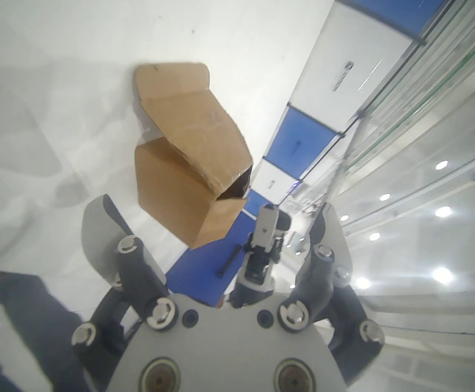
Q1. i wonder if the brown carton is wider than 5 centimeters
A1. Yes

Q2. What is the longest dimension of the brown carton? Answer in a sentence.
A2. It measures roughly 16 centimeters.

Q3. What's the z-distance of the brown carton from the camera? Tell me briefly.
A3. Depth: 14 centimeters.

